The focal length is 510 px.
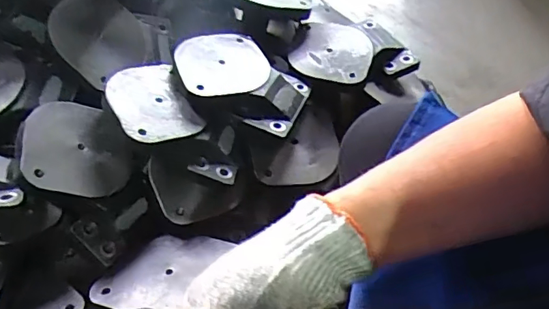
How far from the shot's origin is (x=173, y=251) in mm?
626

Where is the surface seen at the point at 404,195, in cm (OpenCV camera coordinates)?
(8.3, 2.6, 32.8)

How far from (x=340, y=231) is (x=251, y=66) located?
482 millimetres

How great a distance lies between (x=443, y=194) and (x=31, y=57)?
25.79 inches

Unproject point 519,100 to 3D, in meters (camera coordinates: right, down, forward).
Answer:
(0.168, -0.037, 0.354)

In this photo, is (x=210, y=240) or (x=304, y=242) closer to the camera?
(x=304, y=242)

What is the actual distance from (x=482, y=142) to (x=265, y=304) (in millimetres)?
179

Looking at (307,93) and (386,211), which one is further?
(307,93)

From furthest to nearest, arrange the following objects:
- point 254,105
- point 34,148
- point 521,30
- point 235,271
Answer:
1. point 521,30
2. point 254,105
3. point 34,148
4. point 235,271

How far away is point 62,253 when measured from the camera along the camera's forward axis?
61.2cm

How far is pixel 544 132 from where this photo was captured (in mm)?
325

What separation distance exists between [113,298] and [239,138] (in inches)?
11.09

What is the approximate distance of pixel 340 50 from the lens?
82.0cm

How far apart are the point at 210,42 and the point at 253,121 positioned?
0.158 m

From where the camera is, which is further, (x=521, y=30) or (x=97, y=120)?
(x=521, y=30)

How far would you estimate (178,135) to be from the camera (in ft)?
2.127

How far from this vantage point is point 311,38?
844 millimetres

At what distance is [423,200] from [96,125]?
50.4cm

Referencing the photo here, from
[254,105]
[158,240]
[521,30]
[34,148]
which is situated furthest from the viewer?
[521,30]

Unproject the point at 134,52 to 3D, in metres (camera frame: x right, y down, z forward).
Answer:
(-0.204, -0.149, 0.749)

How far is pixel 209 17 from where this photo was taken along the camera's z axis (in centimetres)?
86.7

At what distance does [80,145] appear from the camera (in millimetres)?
633

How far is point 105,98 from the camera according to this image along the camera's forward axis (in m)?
0.657
